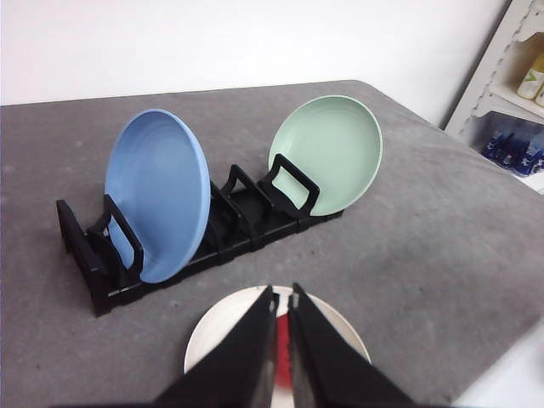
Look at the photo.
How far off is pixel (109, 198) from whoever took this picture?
46.7 cm
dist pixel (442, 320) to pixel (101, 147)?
60.4 cm
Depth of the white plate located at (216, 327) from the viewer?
43.5 cm
